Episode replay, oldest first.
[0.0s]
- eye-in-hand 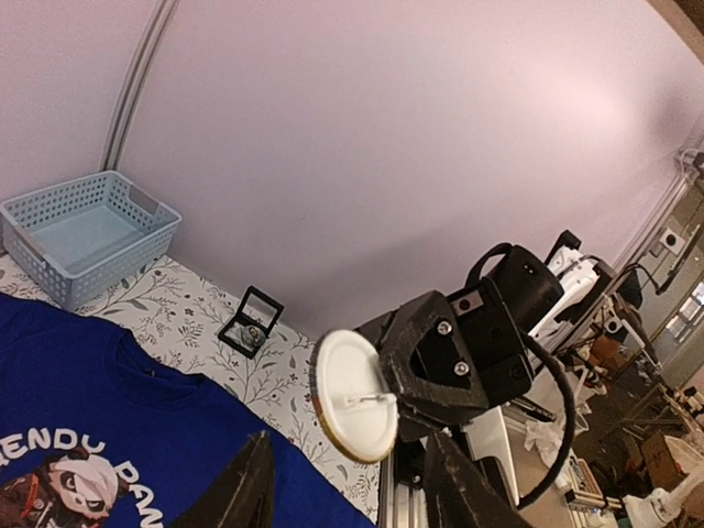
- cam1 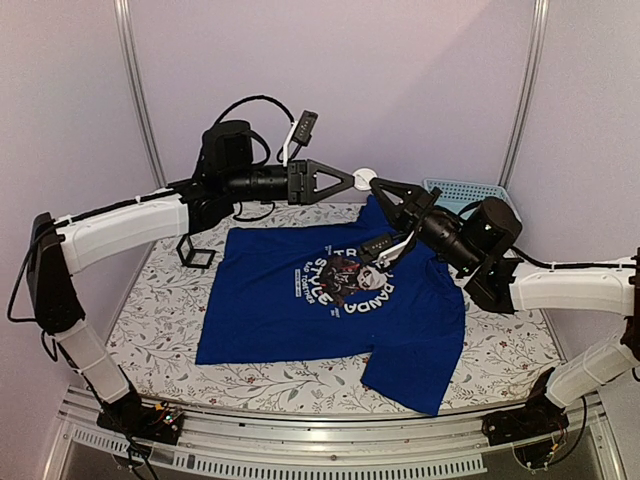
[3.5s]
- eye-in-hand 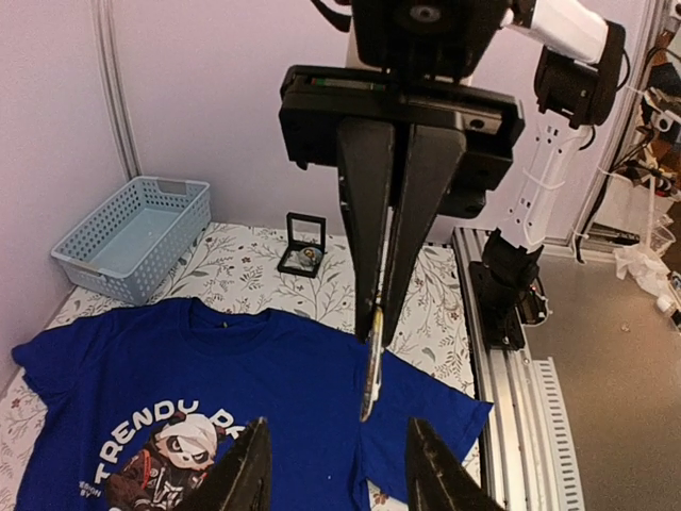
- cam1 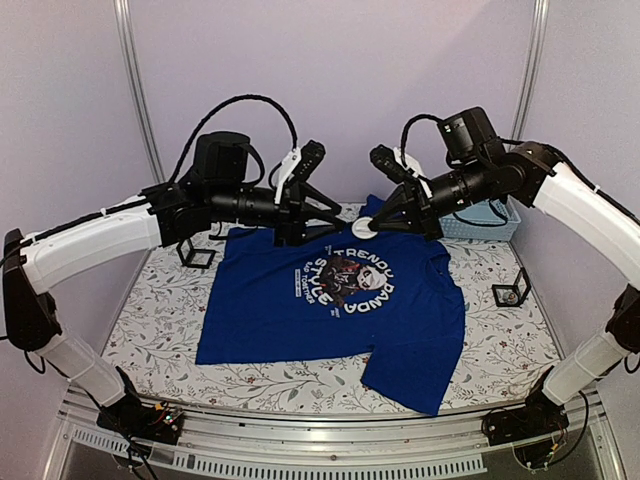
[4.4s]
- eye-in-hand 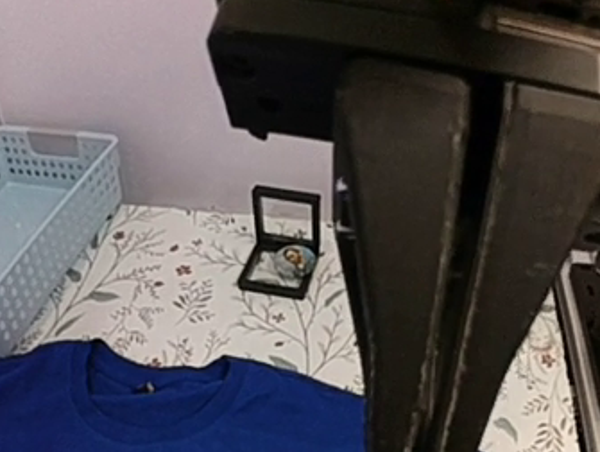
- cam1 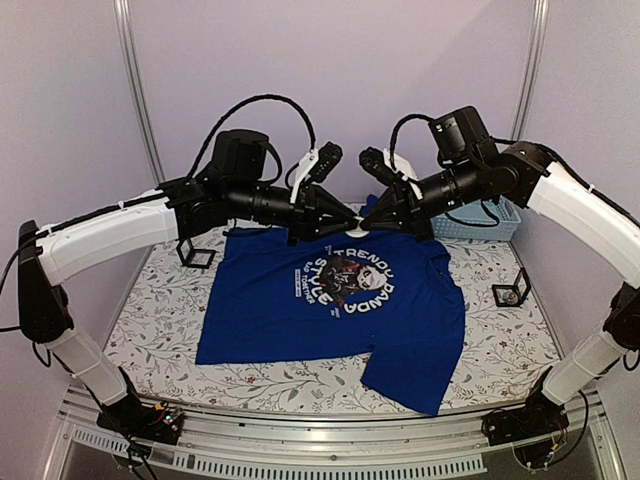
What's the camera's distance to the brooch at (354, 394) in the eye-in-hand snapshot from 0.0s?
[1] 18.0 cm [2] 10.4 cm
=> [2] 10.4 cm
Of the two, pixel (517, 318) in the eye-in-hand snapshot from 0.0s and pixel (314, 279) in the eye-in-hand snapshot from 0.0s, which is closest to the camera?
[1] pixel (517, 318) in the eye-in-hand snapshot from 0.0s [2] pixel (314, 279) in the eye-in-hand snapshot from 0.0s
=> [1] pixel (517, 318) in the eye-in-hand snapshot from 0.0s
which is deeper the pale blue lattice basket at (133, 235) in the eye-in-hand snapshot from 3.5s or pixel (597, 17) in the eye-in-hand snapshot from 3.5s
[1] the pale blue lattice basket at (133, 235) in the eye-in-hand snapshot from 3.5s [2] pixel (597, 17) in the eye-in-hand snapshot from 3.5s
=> [1] the pale blue lattice basket at (133, 235) in the eye-in-hand snapshot from 3.5s
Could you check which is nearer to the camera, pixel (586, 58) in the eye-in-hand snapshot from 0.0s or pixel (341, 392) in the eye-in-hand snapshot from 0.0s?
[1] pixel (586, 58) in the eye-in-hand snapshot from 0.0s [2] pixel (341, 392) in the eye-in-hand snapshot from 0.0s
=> [2] pixel (341, 392) in the eye-in-hand snapshot from 0.0s
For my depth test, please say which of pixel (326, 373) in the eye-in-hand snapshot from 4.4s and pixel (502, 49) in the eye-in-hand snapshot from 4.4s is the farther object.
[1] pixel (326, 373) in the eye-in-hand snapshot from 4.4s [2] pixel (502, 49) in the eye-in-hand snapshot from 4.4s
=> [1] pixel (326, 373) in the eye-in-hand snapshot from 4.4s
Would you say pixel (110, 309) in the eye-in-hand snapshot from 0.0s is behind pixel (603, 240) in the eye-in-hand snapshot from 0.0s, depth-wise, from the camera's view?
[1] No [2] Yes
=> [1] No
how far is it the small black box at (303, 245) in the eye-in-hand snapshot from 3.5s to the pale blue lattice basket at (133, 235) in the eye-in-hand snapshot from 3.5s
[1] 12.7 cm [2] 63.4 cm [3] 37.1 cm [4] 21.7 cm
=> [3] 37.1 cm
